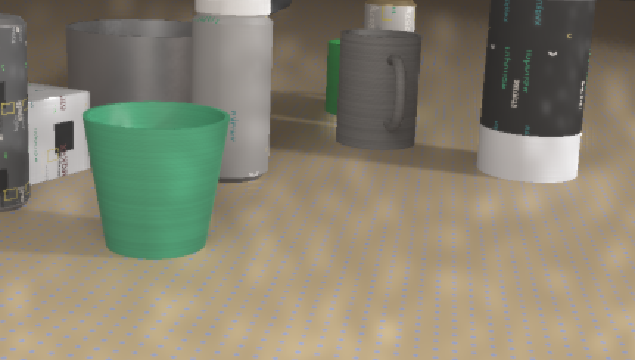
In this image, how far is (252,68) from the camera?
733 mm

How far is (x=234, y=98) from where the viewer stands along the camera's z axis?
28.87 inches

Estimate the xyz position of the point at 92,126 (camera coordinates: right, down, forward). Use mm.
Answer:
(-134, -32, 559)

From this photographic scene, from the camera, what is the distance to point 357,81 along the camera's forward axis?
88.5 cm

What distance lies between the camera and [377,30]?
3.084 ft

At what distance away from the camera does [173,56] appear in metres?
0.903

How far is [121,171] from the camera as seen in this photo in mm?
558

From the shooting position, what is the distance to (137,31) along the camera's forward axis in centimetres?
104.9

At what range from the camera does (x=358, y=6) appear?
258.8cm

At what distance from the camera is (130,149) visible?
0.550 metres

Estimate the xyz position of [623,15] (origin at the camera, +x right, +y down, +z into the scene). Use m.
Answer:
(0.888, -0.476, 2.706)

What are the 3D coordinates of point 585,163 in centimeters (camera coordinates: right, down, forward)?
(25.2, -1.6, 88.1)
